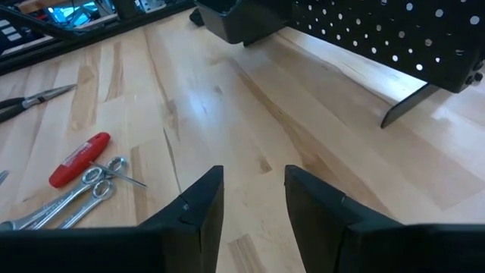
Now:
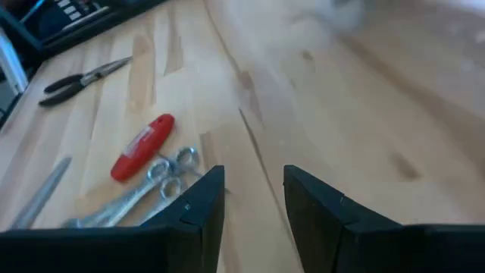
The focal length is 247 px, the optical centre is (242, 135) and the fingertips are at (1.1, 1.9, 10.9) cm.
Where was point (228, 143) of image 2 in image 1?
[152, 154]
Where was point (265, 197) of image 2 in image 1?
[174, 190]
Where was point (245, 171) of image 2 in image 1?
[162, 173]
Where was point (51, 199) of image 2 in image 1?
out of view
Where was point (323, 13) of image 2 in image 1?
[235, 59]
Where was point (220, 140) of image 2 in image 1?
[146, 152]
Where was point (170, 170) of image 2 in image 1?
[102, 175]
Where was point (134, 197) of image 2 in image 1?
[69, 198]
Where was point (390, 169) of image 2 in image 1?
[255, 166]
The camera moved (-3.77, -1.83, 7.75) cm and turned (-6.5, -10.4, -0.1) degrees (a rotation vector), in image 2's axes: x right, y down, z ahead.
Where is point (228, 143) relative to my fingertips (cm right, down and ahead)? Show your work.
In image 1: (152, 154)
Lens distortion: small
With the camera's turn undone = (152, 154) rotated by (6.5, 10.4, 0.1) degrees = (200, 126)
Parallax in x = 200 - 228 = -28 px
Pixels from centre = 200 - 242 = -42 px
Depth = (focal length · move right - pixels from centre · move ahead) / parallax = (247 · (-3.77) - (-42) · 7.75) / (-28) = (-931.19 - (-325.5)) / (-28) = -605.69 / (-28) = 21.6 cm
Right of the camera = (x - centre x) · depth / focal length = (228 - 242) · 21.6 / 247 = -1.2 cm
Down from the camera = (y - centre y) · depth / focal length = (143 - 135) · 21.6 / 247 = 0.7 cm
From the fingertips = (right, down, depth) - fingertips = (-1.2, 0.7, 21.6) - (1.1, 1.9, 10.9) = (-2.3, -1.2, 10.7) cm
If I closed now, would that point be between the fingertips? no
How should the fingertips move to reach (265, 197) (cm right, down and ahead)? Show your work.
In image 1: (174, 190)
Lens distortion: small
With the camera's turn undone = (174, 190) rotated by (6.5, 10.4, 0.1) degrees = (221, 160)
Parallax in x = 221 - 265 = -44 px
Pixels from centre = 221 - 242 = -21 px
Depth = (focal length · move right - pixels from centre · move ahead) / parallax = (247 · (-3.77) - (-21) · 7.75) / (-44) = (-931.19 - (-162.75)) / (-44) = -768.44 / (-44) = 17.5 cm
Right of the camera = (x - centre x) · depth / focal length = (265 - 242) · 17.5 / 247 = 1.6 cm
Down from the camera = (y - centre y) · depth / focal length = (197 - 135) · 17.5 / 247 = 4.4 cm
From the fingertips = (right, down, depth) - fingertips = (1.6, 4.4, 17.5) - (1.1, 1.9, 10.9) = (0.5, 2.5, 6.6) cm
If I closed now, would that point be between the fingertips? no
